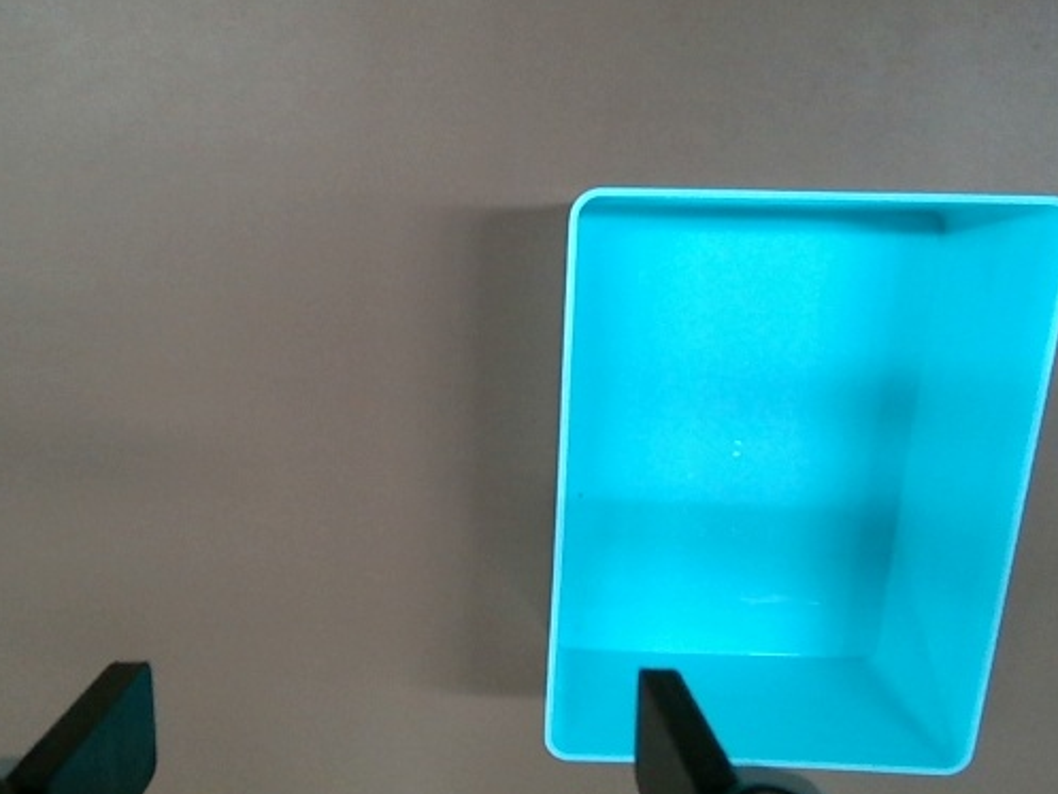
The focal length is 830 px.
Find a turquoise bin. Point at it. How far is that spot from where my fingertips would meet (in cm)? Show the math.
Where the fingertips would meet: at (402, 686), depth ≈ 16.4 cm
Turquoise bin: at (803, 392), depth ≈ 50.8 cm
Ahead = object depth − fingertip depth = 50.8 − 16.4 = 34.4 cm
Right of the fingertips ≈ 22.5 cm
Down from the fingertips ≈ -5.6 cm
Total distance = √(ahead² + right² + down²) = √(34.4² + 22.5² + (-5.6)²) = 41.5 cm
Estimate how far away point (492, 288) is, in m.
0.511
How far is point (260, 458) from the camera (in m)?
0.545
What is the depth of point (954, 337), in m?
0.461
